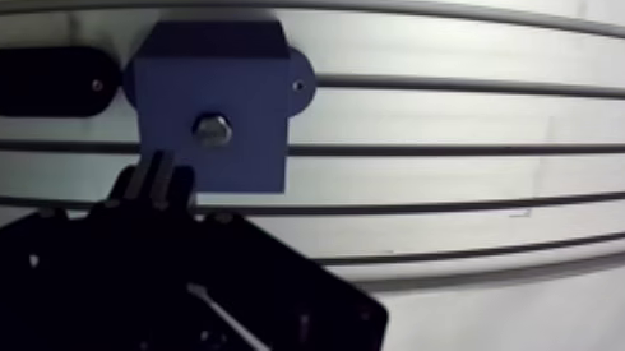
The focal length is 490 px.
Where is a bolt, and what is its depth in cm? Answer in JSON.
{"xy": [213, 132], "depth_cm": 23.7}
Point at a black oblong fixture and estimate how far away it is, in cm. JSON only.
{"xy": [32, 82], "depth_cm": 29.0}
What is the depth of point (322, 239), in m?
0.360
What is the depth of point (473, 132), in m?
0.321
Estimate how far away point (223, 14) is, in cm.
28.6
